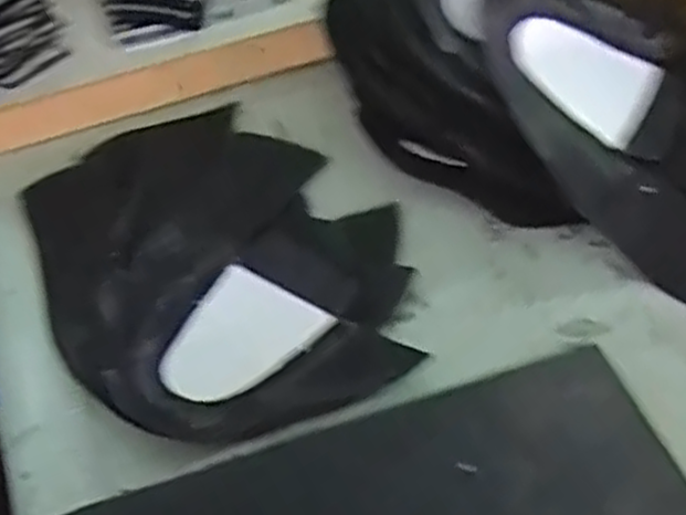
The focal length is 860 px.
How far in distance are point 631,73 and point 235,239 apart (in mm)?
270

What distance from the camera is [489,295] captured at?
509 mm

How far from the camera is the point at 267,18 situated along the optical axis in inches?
24.51

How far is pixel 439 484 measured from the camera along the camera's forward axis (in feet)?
1.322

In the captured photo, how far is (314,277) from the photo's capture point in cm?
50.5

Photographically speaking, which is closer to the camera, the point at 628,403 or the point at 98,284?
the point at 628,403

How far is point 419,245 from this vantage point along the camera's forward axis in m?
0.535

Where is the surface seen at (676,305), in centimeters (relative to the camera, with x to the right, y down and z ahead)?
(19.6, 2.8, 51.4)

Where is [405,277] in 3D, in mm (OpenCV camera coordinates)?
(38, 12, 518)

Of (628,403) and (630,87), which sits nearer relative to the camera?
(628,403)

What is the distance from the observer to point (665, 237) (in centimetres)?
52.5

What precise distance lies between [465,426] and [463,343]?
0.075 meters

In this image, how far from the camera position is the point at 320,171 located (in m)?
0.582

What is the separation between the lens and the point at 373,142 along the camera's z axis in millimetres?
585

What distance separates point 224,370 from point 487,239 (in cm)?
19.0

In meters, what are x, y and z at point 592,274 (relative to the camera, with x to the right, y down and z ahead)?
(0.151, 0.010, 0.526)

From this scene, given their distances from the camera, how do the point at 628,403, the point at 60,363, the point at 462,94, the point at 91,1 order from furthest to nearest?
the point at 91,1 > the point at 462,94 > the point at 60,363 > the point at 628,403

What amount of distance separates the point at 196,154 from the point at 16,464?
23.0 centimetres

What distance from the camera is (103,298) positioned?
49.1 centimetres

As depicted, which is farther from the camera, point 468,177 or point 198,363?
point 468,177

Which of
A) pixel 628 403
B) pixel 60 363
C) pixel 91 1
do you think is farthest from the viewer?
pixel 91 1

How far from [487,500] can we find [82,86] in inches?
15.15

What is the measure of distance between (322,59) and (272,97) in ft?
0.156
